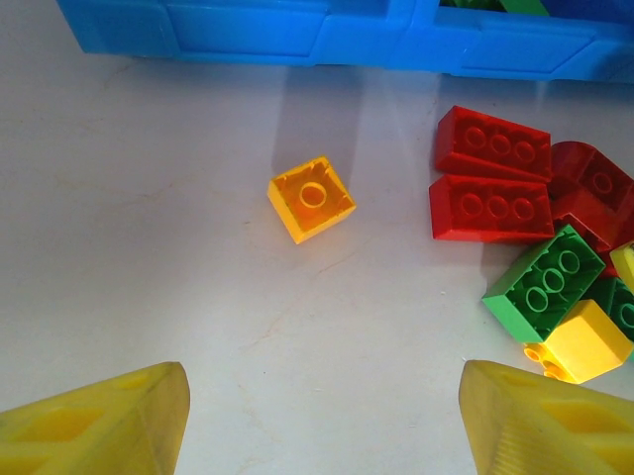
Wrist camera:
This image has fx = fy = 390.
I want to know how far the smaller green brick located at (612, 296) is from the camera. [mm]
about 205 mm
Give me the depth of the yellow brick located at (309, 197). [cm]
about 18.7 cm
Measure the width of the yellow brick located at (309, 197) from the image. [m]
about 0.034 m
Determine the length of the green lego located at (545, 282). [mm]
about 65 mm
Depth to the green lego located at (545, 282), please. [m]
about 0.202 m
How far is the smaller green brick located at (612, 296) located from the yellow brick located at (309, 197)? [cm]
about 17.0 cm
